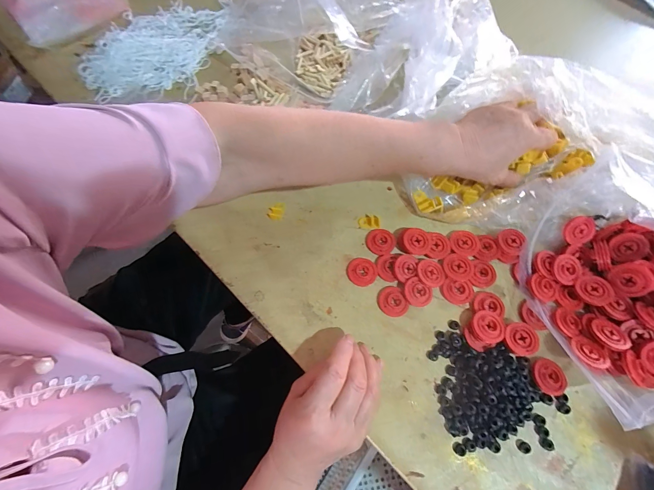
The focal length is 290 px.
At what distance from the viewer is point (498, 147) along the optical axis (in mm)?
309

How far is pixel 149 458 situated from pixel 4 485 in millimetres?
156

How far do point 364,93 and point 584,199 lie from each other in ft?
0.984

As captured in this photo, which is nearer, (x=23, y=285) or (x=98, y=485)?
(x=23, y=285)

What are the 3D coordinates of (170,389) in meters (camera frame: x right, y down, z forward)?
(-0.205, 0.190, 0.385)

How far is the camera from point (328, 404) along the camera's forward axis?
0.804 ft

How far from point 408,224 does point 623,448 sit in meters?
0.291

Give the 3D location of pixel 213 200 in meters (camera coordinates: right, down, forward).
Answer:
(-0.110, -0.043, 0.284)

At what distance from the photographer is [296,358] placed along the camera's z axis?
0.304 metres

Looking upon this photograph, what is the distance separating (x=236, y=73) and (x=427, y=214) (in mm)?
359

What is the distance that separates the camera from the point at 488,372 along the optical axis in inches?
11.22

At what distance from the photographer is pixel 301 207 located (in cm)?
36.9

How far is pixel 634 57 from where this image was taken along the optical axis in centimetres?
49.7

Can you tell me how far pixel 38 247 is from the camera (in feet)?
0.658

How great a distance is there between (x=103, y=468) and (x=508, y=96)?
0.544 m

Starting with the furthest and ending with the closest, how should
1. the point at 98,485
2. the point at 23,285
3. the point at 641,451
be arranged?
the point at 641,451, the point at 98,485, the point at 23,285

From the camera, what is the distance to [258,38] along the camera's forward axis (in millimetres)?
461

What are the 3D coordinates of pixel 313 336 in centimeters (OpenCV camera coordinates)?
(-1.4, 9.8, 31.1)

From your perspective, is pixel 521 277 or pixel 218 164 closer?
pixel 218 164

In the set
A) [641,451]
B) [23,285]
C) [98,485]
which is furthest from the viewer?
[641,451]

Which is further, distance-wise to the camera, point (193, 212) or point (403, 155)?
point (193, 212)

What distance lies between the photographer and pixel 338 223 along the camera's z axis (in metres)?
0.361

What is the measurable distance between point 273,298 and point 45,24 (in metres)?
0.610
